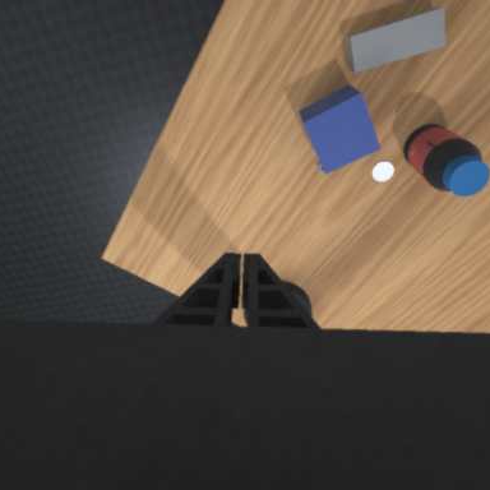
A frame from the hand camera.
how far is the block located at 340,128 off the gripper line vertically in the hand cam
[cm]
0.7 cm up
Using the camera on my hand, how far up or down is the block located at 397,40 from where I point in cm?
7.2 cm up
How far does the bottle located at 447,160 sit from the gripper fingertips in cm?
24.3 cm
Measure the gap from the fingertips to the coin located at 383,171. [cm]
29.5 cm
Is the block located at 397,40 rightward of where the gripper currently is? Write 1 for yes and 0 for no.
1
